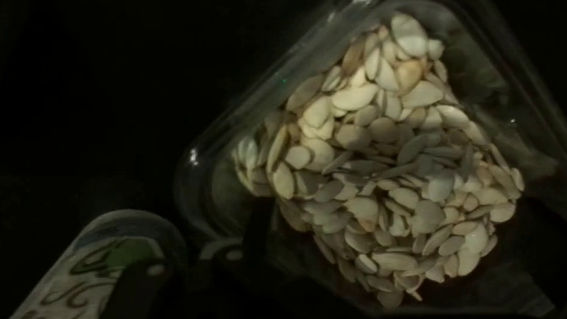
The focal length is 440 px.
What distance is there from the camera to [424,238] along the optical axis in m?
0.228

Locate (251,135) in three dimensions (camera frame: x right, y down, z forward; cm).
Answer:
(-1.4, -1.1, 19.1)

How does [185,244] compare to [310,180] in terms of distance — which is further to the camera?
[185,244]

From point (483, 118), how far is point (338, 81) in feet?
0.236

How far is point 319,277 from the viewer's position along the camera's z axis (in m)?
0.215

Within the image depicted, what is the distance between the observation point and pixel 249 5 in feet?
0.662

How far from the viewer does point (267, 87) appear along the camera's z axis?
0.158 m

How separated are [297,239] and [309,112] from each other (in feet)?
0.213

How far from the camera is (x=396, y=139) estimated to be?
0.206 meters

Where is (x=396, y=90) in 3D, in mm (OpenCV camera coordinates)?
(50, -30, 190)

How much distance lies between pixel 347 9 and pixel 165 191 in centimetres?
14.0

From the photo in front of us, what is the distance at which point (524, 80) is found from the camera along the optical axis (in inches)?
6.16

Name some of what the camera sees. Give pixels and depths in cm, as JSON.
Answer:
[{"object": "bowl", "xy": [528, 127], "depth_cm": 17.4}]

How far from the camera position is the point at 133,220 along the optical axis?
0.231 m

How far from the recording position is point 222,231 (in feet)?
0.584

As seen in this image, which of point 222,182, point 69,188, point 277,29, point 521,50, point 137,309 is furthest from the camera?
point 69,188

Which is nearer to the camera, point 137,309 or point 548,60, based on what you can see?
point 137,309
